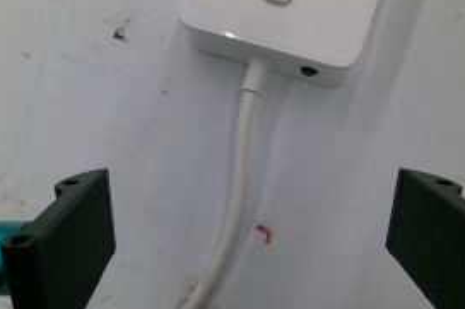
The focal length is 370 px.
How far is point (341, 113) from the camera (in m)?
0.191
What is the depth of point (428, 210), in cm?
9.2
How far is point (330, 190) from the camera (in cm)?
19.1
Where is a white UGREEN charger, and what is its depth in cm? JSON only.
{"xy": [294, 23], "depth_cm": 16.6}
